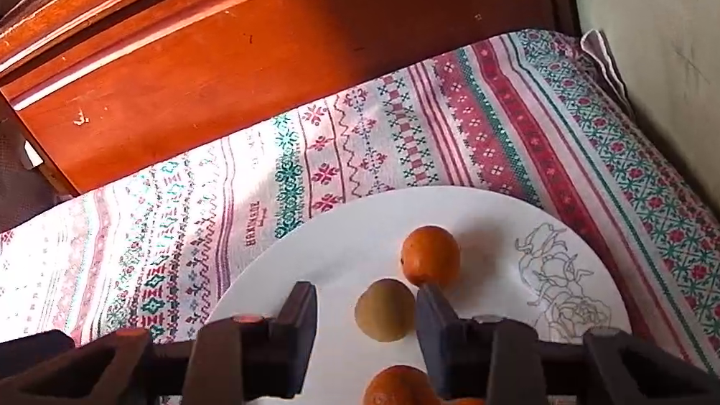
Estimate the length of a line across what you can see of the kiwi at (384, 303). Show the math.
True size ≈ 2.8 cm
Edges: (384, 278), (384, 341)
Size in the image = 341 − 278 = 63 px
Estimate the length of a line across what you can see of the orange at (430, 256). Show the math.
True size ≈ 2.6 cm
Edges: (400, 256), (459, 256)
Size in the image = 459 − 400 = 59 px
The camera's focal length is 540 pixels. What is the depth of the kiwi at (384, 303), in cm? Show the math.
Depth = focal length × true size ÷ size in the image = 540 × 2.8 ÷ 63 = 24.0 cm
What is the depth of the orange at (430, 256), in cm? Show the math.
Depth = focal length × true size ÷ size in the image = 540 × 2.6 ÷ 59 = 23.8 cm
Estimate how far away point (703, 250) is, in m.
0.198
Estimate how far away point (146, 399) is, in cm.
7.6
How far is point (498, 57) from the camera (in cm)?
35.6
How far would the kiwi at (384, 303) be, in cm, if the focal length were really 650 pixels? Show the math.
Depth = focal length × true size ÷ size in the image = 650 × 2.8 ÷ 63 = 28.9 cm
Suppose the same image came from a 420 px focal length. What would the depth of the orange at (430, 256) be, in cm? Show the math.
Depth = focal length × true size ÷ size in the image = 420 × 2.6 ÷ 59 = 18.5 cm
